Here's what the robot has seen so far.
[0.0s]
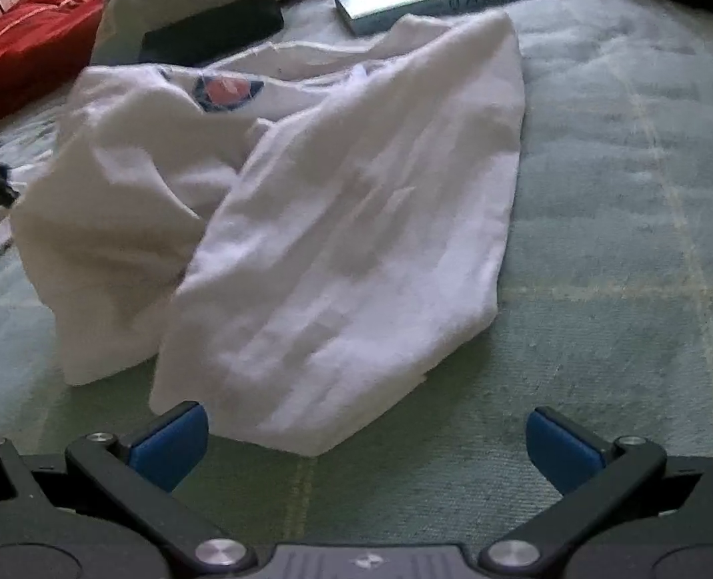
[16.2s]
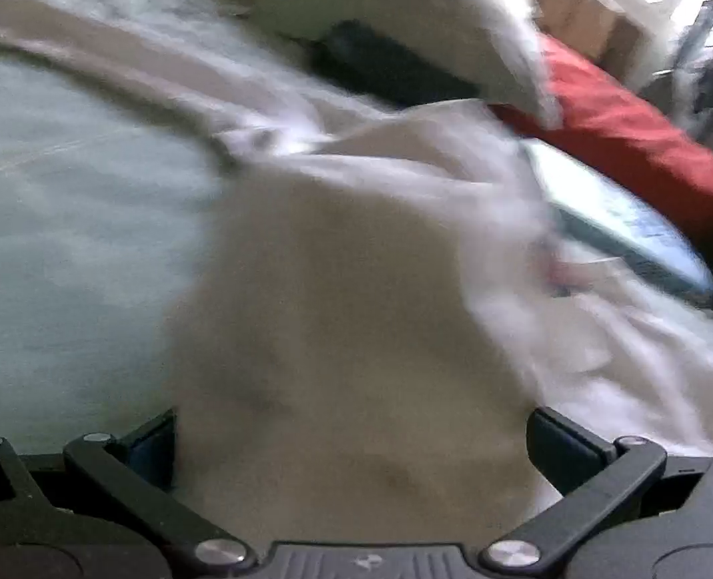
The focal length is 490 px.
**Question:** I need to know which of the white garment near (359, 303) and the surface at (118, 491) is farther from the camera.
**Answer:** the white garment near (359, 303)

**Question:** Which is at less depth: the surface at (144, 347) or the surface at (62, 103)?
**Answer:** the surface at (144, 347)

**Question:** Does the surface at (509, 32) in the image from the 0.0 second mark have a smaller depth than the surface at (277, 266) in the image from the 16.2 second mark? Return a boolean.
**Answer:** false

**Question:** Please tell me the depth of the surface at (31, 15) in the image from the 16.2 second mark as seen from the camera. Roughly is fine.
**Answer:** approximately 311 millimetres

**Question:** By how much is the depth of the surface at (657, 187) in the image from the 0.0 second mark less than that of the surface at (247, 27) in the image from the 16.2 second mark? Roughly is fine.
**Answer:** 341 millimetres

